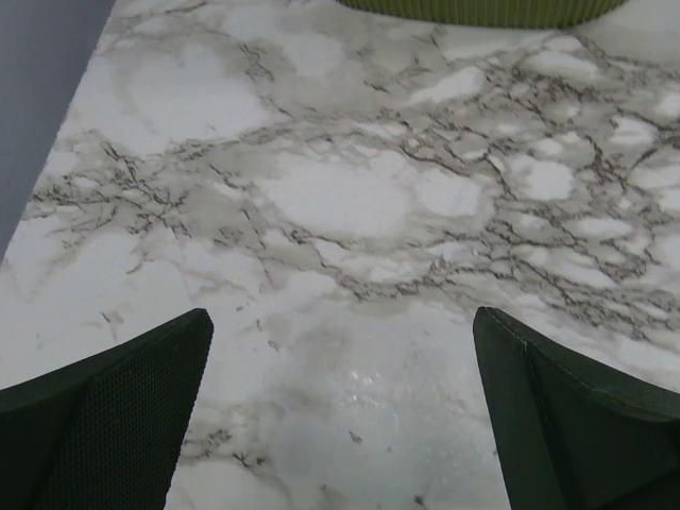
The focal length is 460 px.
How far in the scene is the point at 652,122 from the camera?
0.664 ft

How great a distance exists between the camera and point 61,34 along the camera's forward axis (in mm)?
344

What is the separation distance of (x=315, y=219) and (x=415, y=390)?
0.311 feet

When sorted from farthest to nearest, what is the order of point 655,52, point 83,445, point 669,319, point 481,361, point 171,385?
point 655,52, point 669,319, point 481,361, point 171,385, point 83,445

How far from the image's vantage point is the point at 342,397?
191 mm

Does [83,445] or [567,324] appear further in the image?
[567,324]

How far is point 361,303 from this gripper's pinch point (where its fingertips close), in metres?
0.057

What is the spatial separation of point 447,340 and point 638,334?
73 mm

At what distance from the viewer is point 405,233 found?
21.3cm

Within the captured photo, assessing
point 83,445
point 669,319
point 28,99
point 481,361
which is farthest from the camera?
point 28,99

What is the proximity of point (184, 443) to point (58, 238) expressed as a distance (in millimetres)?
145

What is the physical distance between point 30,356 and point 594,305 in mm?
269

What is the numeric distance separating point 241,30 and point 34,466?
28.6 centimetres

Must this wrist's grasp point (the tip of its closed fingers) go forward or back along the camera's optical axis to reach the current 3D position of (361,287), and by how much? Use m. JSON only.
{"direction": "forward", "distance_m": 0.059}

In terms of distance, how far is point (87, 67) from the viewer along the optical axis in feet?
1.054

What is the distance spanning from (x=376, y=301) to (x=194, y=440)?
9.9cm

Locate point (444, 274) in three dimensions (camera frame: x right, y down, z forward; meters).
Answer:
(0.046, 0.009, 0.200)

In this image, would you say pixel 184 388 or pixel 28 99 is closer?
pixel 184 388

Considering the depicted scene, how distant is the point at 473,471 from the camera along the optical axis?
0.168 m

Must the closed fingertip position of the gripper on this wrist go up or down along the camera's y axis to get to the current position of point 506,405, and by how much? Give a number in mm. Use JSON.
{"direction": "down", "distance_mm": 19}

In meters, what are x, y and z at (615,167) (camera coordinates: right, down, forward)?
(0.123, -0.039, 0.199)

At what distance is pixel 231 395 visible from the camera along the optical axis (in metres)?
0.204

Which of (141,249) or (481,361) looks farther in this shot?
(141,249)

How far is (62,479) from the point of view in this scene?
3.05 inches

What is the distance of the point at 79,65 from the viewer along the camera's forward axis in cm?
34.9

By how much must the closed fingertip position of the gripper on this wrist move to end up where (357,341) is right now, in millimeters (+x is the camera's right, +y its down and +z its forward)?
(7, 17, 50)

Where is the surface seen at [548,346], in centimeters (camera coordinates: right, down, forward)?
(4.9, 2.2, 10.5)
